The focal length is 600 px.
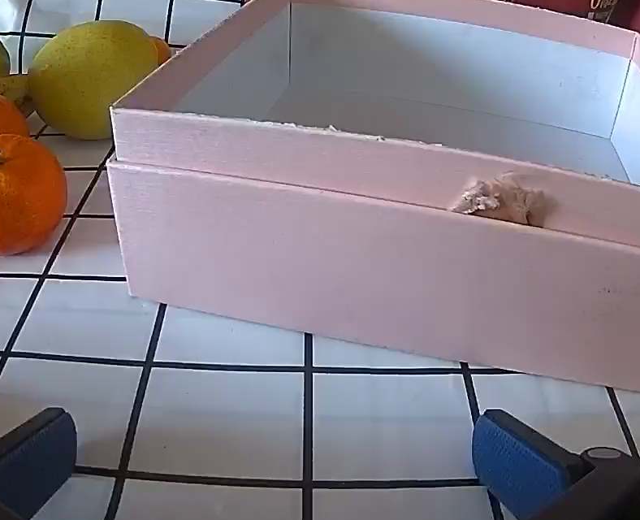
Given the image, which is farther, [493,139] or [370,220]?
[493,139]

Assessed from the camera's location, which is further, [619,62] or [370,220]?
[619,62]

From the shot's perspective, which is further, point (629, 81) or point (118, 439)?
point (629, 81)

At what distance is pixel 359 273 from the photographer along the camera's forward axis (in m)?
0.159

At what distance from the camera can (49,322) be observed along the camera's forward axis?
18.1 cm

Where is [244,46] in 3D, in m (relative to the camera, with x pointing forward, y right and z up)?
(0.240, -0.031, 0.089)

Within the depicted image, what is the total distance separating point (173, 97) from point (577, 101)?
0.725 feet

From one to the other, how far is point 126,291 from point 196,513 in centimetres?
8.7

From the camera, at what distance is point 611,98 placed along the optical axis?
0.964 ft

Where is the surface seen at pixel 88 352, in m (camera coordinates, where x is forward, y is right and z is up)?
(0.172, -0.069, -0.028)

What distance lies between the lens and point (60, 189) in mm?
202

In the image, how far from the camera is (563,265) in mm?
146

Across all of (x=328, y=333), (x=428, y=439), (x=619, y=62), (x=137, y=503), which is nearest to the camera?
(x=137, y=503)

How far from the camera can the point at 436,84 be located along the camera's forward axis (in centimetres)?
30.7

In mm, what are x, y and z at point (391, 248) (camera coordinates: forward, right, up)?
(152, 18, 3)

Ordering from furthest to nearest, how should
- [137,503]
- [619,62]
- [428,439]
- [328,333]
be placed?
[619,62], [328,333], [428,439], [137,503]

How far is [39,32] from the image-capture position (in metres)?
0.336

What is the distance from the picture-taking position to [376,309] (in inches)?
6.57

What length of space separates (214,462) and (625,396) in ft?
0.406

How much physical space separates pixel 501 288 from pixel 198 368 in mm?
87

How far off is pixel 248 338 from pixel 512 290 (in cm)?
7.8

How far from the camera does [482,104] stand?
309mm

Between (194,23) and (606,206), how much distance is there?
30.5 cm
